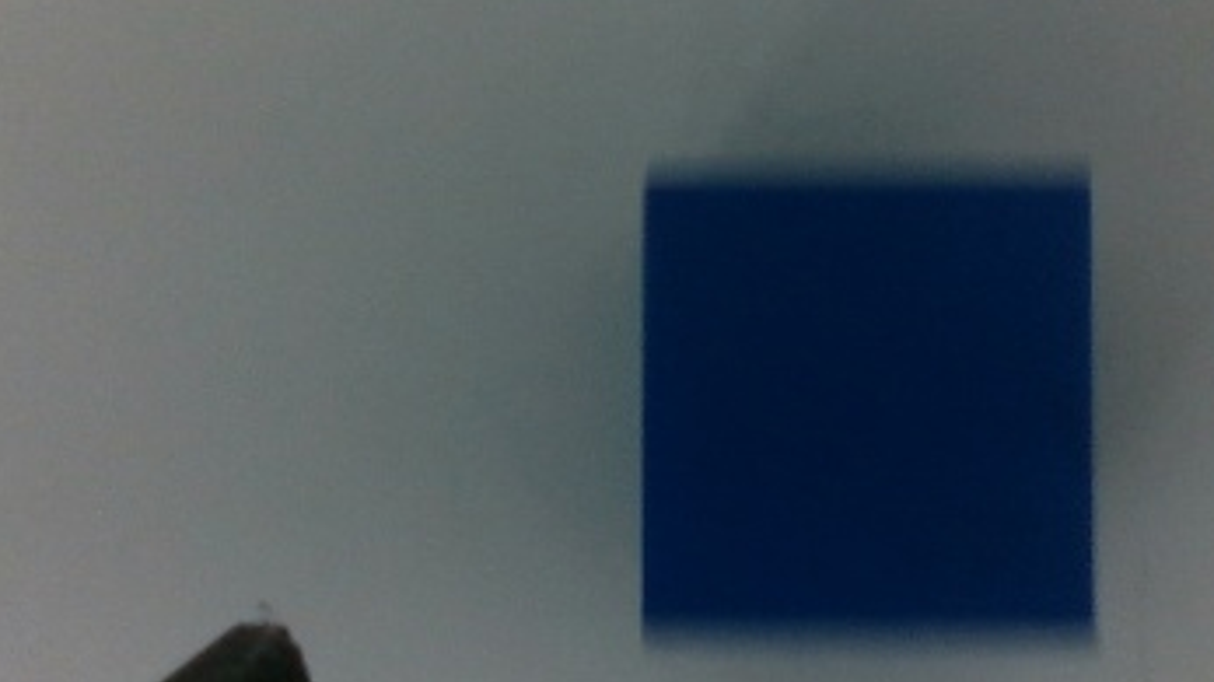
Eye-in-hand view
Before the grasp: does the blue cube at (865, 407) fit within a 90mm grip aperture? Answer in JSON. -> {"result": true}
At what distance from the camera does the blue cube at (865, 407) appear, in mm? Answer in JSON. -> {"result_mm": 172}
